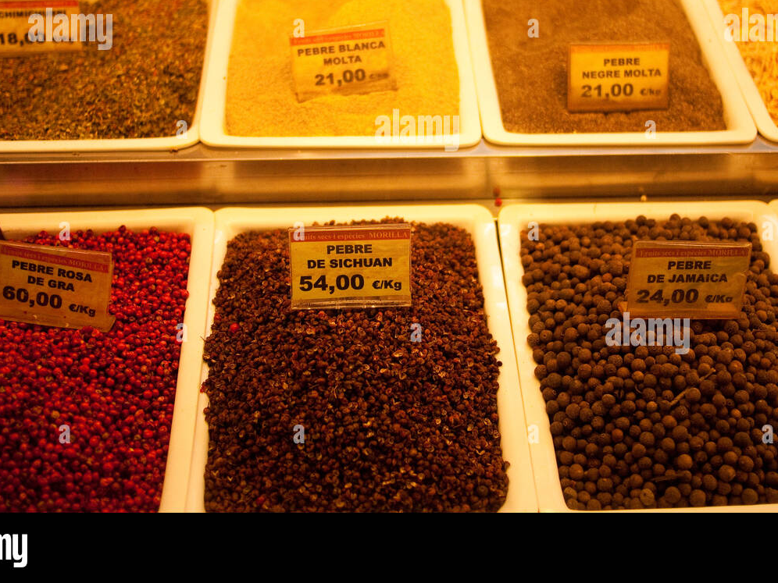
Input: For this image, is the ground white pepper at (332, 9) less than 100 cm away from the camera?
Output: yes
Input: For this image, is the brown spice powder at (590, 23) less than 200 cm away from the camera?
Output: yes
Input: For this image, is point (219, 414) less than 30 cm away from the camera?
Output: no
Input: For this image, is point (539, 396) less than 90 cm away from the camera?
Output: yes
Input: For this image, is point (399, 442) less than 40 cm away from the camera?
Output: no
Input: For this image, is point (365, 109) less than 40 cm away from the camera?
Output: no
